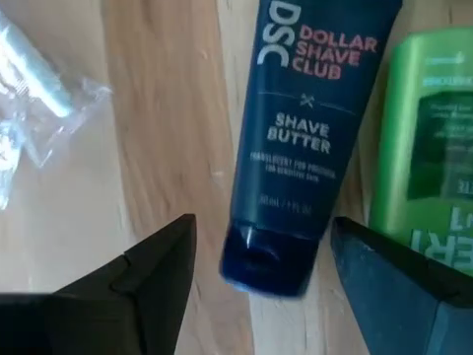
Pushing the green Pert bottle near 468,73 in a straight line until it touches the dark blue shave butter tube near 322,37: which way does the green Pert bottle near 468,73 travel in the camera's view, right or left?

left

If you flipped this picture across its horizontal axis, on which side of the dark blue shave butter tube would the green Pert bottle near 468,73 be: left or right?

right

